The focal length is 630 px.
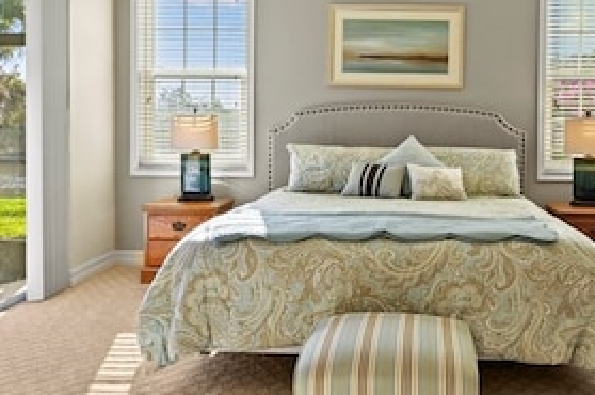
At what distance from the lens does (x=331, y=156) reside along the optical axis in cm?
483

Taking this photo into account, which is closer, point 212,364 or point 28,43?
point 212,364

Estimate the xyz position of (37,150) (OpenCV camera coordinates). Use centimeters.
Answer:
(-175, -34, 463)

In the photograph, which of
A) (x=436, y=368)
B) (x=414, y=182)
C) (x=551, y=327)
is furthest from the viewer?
(x=414, y=182)

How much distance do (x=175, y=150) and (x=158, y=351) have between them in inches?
94.8

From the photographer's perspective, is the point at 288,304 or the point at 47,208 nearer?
the point at 288,304

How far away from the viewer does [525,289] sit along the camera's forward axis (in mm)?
2680

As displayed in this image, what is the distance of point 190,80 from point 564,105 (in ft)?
10.5

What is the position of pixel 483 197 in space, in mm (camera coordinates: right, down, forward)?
(1354, -3, 4419)

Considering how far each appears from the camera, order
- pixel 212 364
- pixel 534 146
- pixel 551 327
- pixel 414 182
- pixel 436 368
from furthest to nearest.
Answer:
pixel 534 146, pixel 414 182, pixel 212 364, pixel 551 327, pixel 436 368

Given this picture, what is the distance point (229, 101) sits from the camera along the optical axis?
5.51 meters

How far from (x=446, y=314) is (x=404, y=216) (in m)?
0.69

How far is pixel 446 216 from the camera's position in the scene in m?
3.26

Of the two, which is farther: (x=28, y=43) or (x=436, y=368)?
(x=28, y=43)

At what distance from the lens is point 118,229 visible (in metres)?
5.74

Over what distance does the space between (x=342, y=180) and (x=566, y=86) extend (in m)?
2.08

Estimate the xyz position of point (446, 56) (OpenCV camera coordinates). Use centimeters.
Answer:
(126, -118, 507)

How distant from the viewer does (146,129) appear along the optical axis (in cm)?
567

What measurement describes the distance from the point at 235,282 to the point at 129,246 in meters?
3.03

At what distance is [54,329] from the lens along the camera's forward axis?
13.2 ft

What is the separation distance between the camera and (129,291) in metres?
4.83

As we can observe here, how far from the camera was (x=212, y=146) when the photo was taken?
5066 mm

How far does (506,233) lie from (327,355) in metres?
1.09
